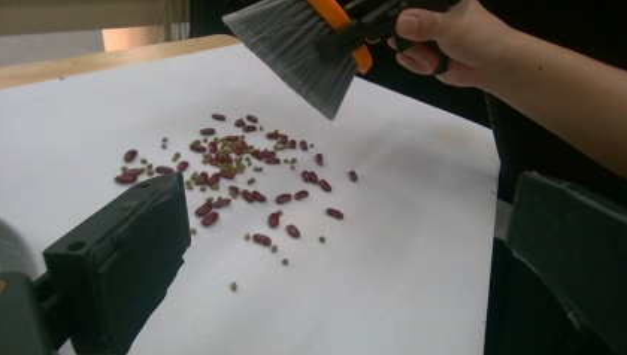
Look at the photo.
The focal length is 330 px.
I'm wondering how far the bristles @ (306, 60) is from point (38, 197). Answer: 235mm
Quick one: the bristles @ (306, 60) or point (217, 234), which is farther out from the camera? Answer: the bristles @ (306, 60)
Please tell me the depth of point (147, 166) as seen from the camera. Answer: 289mm
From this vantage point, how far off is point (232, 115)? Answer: 395mm
